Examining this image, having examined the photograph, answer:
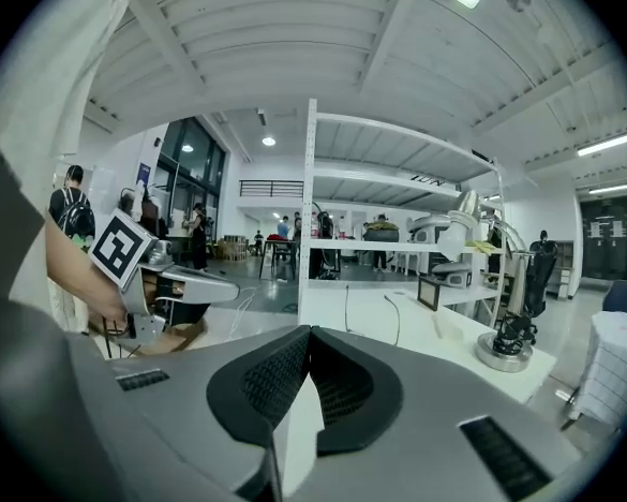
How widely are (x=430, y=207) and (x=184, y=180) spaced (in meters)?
5.578

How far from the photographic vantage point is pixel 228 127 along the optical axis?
4189 mm

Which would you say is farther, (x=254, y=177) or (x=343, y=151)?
(x=254, y=177)

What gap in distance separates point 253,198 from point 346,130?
5628mm

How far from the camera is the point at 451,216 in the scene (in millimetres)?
228

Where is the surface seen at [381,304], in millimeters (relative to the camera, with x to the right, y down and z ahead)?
(289, 229, 652)

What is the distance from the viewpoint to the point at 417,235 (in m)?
1.266

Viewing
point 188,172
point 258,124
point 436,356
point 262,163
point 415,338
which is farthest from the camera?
point 262,163

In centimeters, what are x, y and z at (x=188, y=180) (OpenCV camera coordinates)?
(-364.6, -201.0, 376.5)

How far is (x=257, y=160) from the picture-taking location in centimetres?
592.9

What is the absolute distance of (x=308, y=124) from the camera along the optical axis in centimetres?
85.9

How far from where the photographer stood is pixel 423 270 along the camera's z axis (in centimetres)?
350.1

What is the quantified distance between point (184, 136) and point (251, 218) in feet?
12.195

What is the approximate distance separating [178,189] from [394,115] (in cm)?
519.3

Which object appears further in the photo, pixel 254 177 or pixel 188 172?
pixel 254 177

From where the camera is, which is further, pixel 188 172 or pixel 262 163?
pixel 262 163

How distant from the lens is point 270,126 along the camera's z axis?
4341 mm

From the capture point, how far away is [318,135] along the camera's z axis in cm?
107.9

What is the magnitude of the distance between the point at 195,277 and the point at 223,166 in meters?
7.173

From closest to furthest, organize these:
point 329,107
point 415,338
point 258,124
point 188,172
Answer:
point 415,338 → point 329,107 → point 188,172 → point 258,124

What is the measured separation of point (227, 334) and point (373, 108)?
302.8 cm

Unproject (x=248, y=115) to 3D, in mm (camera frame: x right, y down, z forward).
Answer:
(-1979, -4079, 3791)

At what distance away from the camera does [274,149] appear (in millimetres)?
5698
